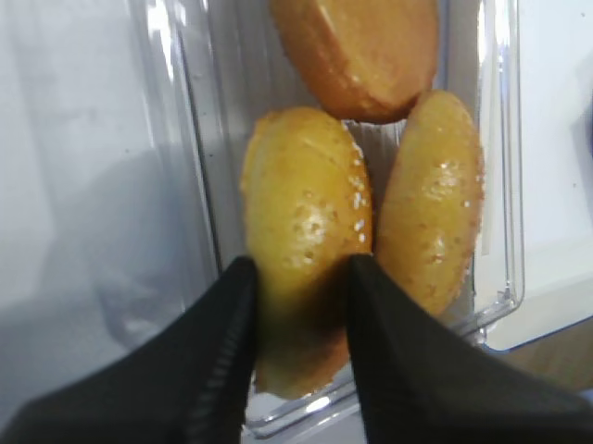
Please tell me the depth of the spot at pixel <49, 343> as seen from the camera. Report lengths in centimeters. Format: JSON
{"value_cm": 14.9}

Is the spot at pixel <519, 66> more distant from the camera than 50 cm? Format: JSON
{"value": false}

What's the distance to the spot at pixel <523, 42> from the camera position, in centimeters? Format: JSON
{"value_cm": 24.4}

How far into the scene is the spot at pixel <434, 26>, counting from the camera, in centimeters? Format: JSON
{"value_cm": 17.4}

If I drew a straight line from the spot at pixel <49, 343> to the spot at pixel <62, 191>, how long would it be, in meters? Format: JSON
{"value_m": 0.050}

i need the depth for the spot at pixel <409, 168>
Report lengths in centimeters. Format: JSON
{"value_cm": 13.3}

